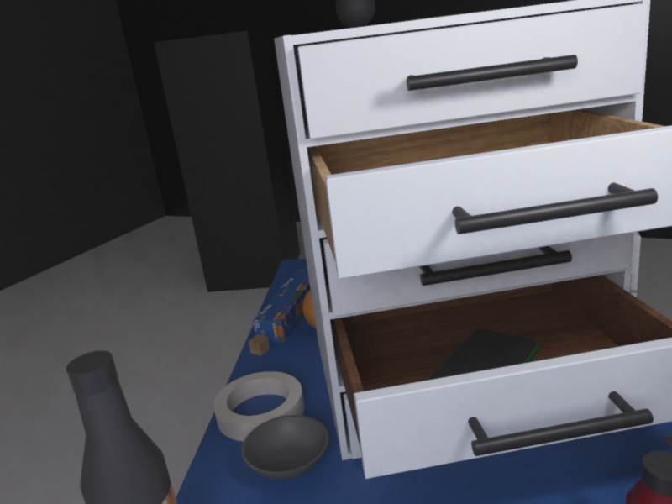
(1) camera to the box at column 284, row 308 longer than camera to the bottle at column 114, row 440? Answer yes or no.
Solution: Yes
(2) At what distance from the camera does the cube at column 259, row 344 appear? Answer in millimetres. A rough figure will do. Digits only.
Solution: 827
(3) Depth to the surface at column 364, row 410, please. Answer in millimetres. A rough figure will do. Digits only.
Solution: 432
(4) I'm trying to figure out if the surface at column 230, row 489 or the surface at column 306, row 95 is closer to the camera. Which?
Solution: surface at column 306, row 95
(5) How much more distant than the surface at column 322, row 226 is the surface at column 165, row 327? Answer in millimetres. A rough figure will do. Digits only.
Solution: 2282
